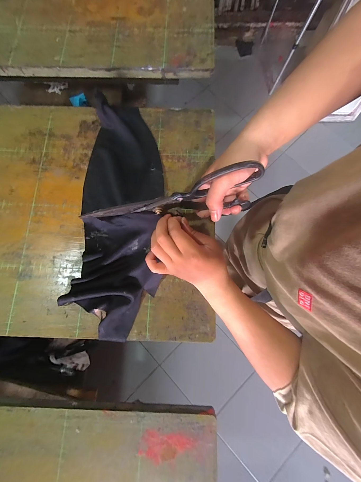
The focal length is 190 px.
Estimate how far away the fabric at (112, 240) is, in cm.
28.6
